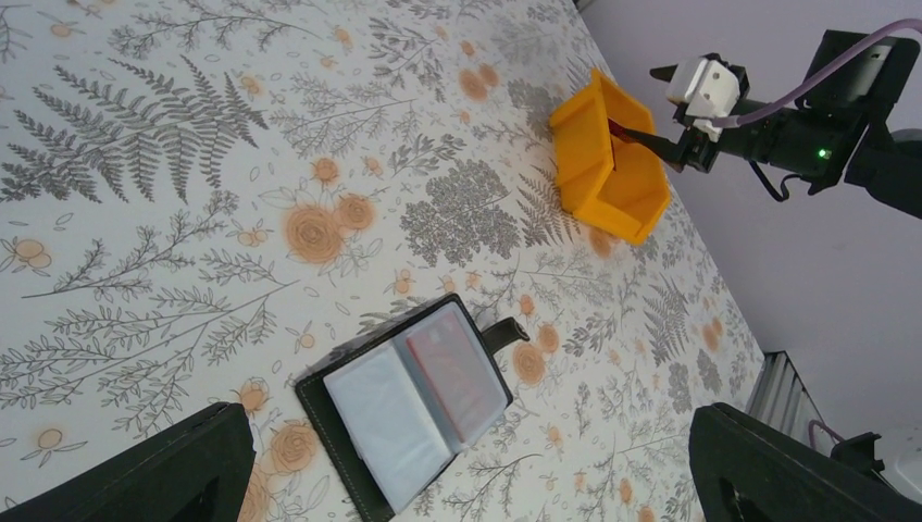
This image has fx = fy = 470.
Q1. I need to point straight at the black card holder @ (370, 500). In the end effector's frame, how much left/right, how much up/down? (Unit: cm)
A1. The in-plane displacement from the gripper axis to the black card holder @ (370, 500) amounts to 6.1cm left and 18.7cm down.

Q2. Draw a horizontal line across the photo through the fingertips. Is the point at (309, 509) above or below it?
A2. In the photo, the point at (309, 509) is below the fingertips.

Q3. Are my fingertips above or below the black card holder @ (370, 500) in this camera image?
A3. In the camera image, the fingertips are above the black card holder @ (370, 500).

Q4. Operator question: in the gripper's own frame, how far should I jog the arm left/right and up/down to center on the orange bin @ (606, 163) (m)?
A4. The sideways and vertical offset from the gripper's axis to the orange bin @ (606, 163) is 0.144m right and 0.046m down.

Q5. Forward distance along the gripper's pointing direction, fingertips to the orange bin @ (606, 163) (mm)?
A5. For the fingertips to be even with the orange bin @ (606, 163), the arm must advance 423mm.

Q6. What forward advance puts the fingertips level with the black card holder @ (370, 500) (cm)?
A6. Counting only the direction the gripper points, the black card holder @ (370, 500) is ahead of the jaw tips by 12.8cm.

